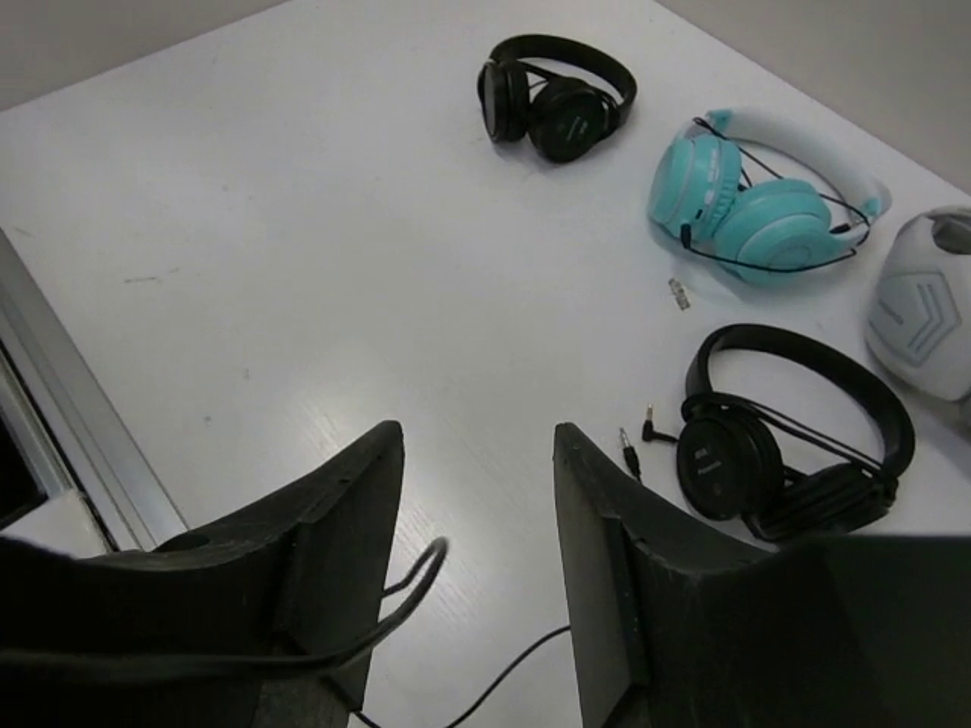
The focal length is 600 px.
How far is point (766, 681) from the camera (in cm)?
3.9
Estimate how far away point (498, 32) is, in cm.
64.6
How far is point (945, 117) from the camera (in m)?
0.538
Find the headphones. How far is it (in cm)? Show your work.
Location: (571, 114)
Edges: (480, 73), (624, 121)
Size in the image = √((624 - 480)² + (121 - 73)²) = 152 px
Physical size ≈ 13.8 cm
Distance from the camera = focal length · physical size / size in the image = 600 · 13.8 / 152 = 54.5 cm
